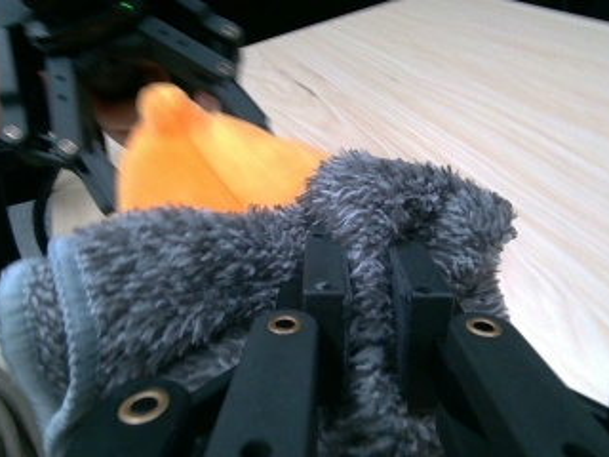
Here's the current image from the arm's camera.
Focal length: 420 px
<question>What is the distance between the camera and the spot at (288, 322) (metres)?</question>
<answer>I'd say 0.070 m.</answer>
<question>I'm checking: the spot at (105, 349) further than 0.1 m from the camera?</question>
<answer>no</answer>
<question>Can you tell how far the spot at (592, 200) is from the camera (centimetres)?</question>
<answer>Maybe 25.7 cm.</answer>
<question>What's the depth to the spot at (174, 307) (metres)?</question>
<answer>About 0.082 m from the camera.</answer>
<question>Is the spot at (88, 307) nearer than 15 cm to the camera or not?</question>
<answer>yes</answer>
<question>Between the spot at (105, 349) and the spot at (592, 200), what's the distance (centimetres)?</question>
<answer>They're about 28.8 cm apart.</answer>
